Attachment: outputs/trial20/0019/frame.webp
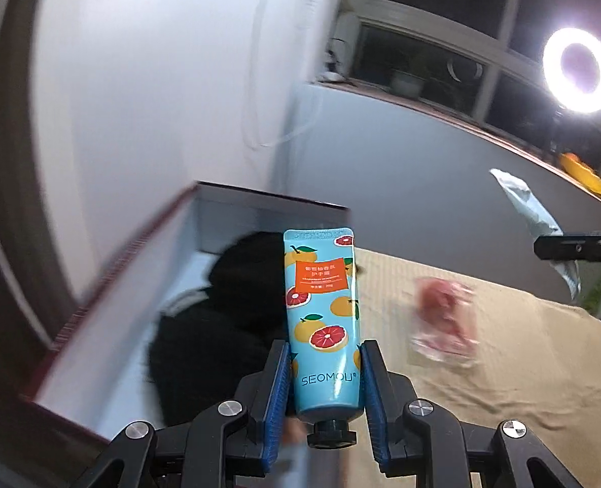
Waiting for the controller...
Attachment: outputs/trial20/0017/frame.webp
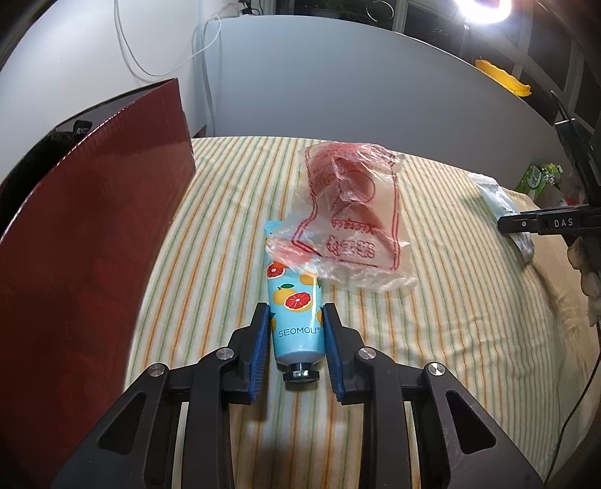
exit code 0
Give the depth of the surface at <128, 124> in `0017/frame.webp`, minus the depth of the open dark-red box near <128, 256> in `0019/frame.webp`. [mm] -137 millimetres
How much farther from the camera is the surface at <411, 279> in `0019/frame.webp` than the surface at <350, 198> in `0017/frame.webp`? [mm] 275 millimetres
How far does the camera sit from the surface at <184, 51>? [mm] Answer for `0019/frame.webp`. 246 millimetres
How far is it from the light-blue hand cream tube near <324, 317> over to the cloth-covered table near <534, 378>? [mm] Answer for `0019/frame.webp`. 355 millimetres
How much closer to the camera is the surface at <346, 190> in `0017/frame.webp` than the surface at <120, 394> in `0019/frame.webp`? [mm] 67 millimetres
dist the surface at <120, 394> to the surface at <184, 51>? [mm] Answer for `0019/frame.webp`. 316 millimetres
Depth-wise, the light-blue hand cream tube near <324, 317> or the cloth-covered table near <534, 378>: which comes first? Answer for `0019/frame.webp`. the light-blue hand cream tube
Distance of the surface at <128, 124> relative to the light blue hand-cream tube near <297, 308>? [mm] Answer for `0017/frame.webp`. 144 millimetres
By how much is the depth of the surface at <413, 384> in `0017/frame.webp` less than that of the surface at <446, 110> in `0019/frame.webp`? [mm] 1099 millimetres
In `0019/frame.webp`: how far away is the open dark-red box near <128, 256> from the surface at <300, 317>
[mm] 183 millimetres
